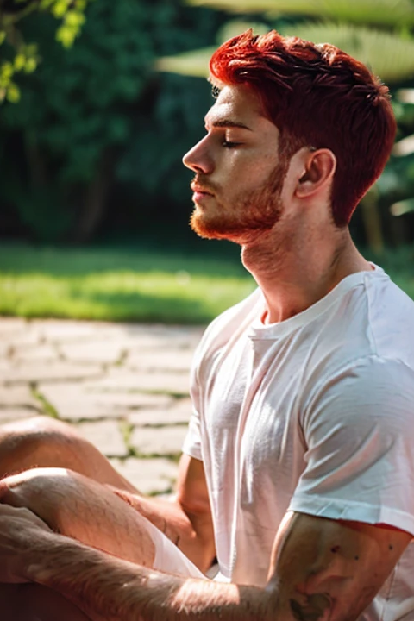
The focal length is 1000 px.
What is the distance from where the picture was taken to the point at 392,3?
7059mm

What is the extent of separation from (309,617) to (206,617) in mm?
170

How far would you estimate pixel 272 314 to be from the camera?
2021mm

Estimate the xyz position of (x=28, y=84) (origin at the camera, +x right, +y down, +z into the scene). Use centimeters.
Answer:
(-249, -316, 1397)

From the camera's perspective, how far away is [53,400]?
4.76 metres

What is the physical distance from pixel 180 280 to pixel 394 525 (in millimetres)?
8204

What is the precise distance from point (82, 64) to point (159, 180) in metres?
1.93

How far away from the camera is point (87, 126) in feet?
45.6

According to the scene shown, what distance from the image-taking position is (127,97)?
46.4 ft

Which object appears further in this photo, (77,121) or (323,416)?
(77,121)

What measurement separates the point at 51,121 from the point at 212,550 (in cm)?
1259

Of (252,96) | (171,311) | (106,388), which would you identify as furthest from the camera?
(171,311)

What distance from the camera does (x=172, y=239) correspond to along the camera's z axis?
15.6 m

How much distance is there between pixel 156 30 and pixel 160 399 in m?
10.5

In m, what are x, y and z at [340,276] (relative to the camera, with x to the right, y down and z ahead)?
(0.25, -0.07, 1.91)

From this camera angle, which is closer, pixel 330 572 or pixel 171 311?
pixel 330 572

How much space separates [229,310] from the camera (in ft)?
7.35

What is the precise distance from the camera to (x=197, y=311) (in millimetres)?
7427

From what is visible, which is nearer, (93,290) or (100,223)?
(93,290)

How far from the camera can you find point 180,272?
1083 centimetres

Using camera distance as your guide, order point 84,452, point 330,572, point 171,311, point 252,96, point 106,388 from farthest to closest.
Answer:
point 171,311 → point 106,388 → point 84,452 → point 252,96 → point 330,572

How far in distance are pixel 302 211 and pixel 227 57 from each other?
33cm

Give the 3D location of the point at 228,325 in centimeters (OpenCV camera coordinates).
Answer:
(5, 3, 220)
